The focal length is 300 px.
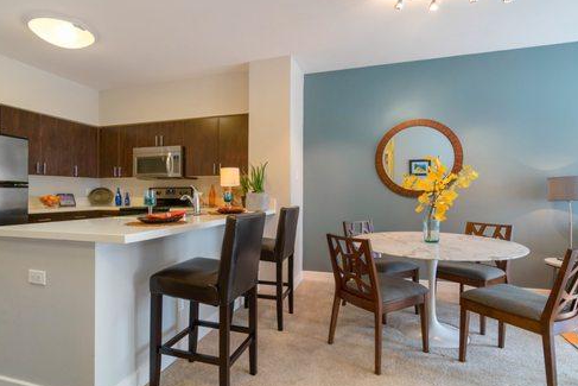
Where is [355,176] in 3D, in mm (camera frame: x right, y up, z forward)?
(820, 208, 3862)

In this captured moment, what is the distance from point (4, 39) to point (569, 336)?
5737mm

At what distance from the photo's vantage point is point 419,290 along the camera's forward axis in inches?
82.3

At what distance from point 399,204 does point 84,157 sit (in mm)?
4347

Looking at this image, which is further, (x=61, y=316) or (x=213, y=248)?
(x=213, y=248)

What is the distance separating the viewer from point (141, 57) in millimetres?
3417

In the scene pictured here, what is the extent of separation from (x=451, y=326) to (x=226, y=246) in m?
2.17

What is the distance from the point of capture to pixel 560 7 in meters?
2.68

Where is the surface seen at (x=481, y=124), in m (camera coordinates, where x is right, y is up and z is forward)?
(2.14, 0.77, 3.54)

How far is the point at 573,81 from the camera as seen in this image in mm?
3338

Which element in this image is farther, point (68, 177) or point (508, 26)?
point (68, 177)

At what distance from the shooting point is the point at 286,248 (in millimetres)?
2585

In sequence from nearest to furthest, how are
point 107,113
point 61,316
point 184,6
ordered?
point 61,316 → point 184,6 → point 107,113

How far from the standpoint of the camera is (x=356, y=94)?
3.87 m

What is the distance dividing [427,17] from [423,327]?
2552 millimetres

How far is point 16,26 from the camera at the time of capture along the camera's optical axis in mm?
2712

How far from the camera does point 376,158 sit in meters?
3.77

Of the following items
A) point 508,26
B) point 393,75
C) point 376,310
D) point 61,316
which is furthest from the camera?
point 393,75

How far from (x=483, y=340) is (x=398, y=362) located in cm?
81

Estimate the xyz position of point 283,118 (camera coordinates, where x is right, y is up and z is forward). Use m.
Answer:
(-0.08, 0.85, 3.48)

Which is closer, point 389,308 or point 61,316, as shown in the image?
point 61,316

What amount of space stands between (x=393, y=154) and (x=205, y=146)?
7.83ft

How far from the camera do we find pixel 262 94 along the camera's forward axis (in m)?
3.55
